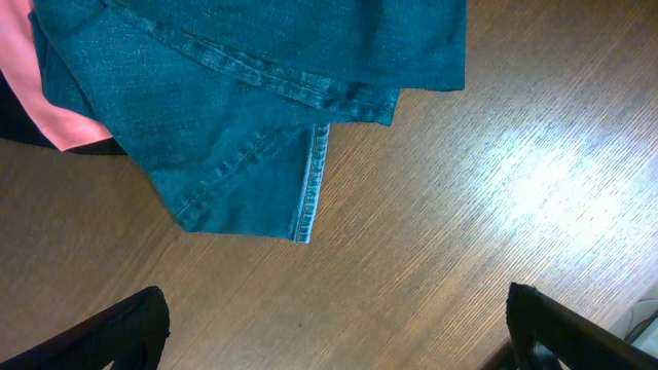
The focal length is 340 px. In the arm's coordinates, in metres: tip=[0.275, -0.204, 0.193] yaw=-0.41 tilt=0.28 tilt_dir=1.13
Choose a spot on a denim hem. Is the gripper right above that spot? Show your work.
Denim hem: pixel (309, 199)
Going straight down, the gripper lands at: (325, 189)
Error right in the picture ≈ -0.013 m
Error up in the picture ≈ -0.008 m
Picture right, in the arm's axes = (cos(yaw), sin(yaw)) = (cos(-0.41), sin(-0.41)) = (0.917, -0.399)
Picture up, in the arm's axes = (-sin(yaw), cos(yaw)) = (0.399, 0.917)
Move = error right × picture right + error up × picture up = -0.013 × (0.917, -0.399) + (-0.008) × (0.399, 0.917) = (-0.015, -0.002) m
New position = tip + move = (0.275, -0.204) + (-0.015, -0.002) = (0.260, -0.206) m
Distance to move = √((-0.015)² + (-0.002)²) = 0.015 m
Lined up (within 0.02 m)? 0.015 < 0.02, so yes
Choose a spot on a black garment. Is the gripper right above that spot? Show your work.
Black garment: pixel (19, 130)
Going straight down, the gripper lands at: (325, 189)
Error right in the picture ≈ -0.220 m
Error up in the picture ≈ 0.050 m
Picture right, in the arm's axes = (cos(yaw), sin(yaw)) = (cos(-0.41), sin(-0.41)) = (0.917, -0.399)
Picture up, in the arm's axes = (-sin(yaw), cos(yaw)) = (0.399, 0.917)
Move = error right × picture right + error up × picture up = -0.220 × (0.917, -0.399) + 0.050 × (0.399, 0.917) = (-0.182, 0.134) m
New position = tip + move = (0.275, -0.204) + (-0.182, 0.134) = (0.093, -0.070) m
Distance to move = √((-0.182)² + 0.134²) = 0.226 m
Lined up (within 0.02 m)? 0.226 ≥ 0.02, so no
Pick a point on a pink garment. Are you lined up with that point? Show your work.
Pink garment: pixel (72, 132)
Going straight down, the gripper lands at: (325, 189)
Error right in the picture ≈ -0.182 m
Error up in the picture ≈ 0.050 m
Picture right, in the arm's axes = (cos(yaw), sin(yaw)) = (cos(-0.41), sin(-0.41)) = (0.917, -0.399)
Picture up, in the arm's axes = (-sin(yaw), cos(yaw)) = (0.399, 0.917)
Move = error right × picture right + error up × picture up = -0.182 × (0.917, -0.399) + 0.050 × (0.399, 0.917) = (-0.147, 0.118) m
New position = tip + move = (0.275, -0.204) + (-0.147, 0.118) = (0.128, -0.086) m
Distance to move = √((-0.147)² + 0.118²) = 0.189 m
Lined up (within 0.02 m)? 0.189 ≥ 0.02, so no
